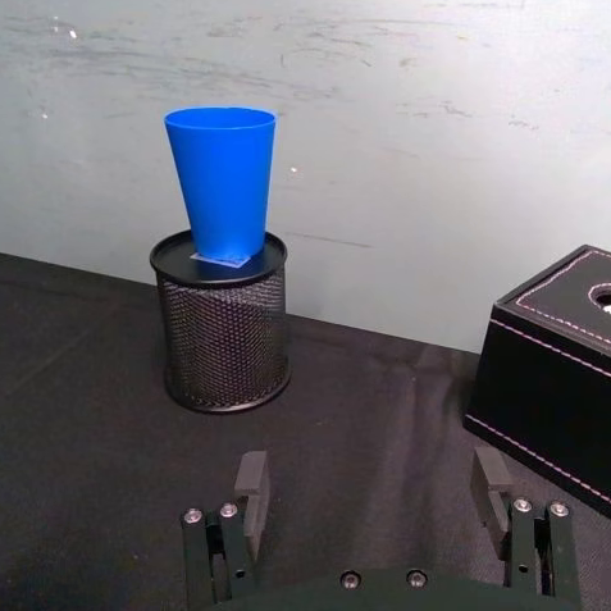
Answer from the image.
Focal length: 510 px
- gripper opening for the blue cup: 1.9 in
- the blue cup real-world length: 3.8 in
